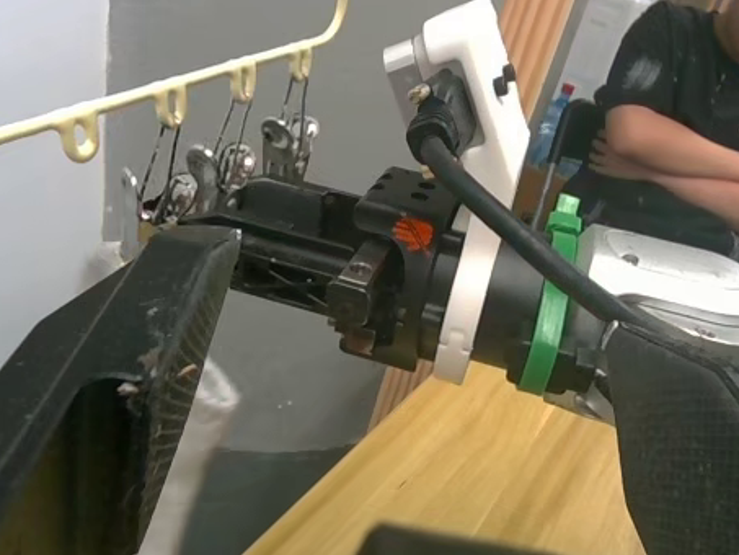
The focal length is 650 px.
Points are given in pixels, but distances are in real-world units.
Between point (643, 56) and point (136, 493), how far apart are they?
1161 millimetres

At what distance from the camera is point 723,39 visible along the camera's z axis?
1.04 meters

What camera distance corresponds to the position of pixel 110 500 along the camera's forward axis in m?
0.07

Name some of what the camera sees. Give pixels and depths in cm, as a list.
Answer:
- person (721, 88): 103.9 cm

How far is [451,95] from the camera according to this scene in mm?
165

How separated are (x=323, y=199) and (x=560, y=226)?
0.08 metres

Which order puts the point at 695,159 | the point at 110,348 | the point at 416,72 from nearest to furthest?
the point at 110,348 → the point at 416,72 → the point at 695,159

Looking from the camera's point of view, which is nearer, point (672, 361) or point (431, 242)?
point (672, 361)

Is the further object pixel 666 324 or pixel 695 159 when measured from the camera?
pixel 695 159

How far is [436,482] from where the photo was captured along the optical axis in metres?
0.44

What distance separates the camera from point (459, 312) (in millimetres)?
193

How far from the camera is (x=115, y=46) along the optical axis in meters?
0.97

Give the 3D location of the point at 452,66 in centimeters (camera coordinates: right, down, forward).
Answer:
(2.2, -5.6, 16.9)

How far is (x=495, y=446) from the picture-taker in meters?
0.47

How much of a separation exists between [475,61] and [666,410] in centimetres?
11.2

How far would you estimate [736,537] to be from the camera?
0.07m

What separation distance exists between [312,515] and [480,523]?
0.352 ft

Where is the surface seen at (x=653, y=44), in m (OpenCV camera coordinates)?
(0.472, -0.387, 1.047)
